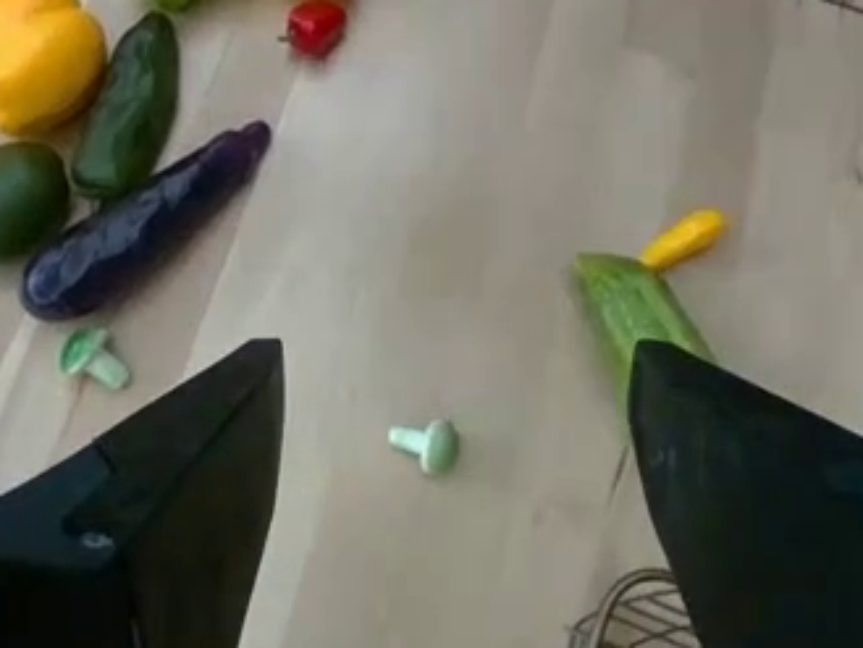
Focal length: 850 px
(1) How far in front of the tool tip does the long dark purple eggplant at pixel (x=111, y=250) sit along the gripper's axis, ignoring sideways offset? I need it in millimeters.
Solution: 316 millimeters
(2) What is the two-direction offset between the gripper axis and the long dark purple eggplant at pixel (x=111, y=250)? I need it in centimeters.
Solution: Left 14.7 centimeters, then down 10.3 centimeters
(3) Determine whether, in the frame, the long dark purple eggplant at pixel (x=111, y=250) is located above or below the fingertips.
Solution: Above
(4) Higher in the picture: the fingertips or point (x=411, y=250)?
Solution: Point (x=411, y=250)
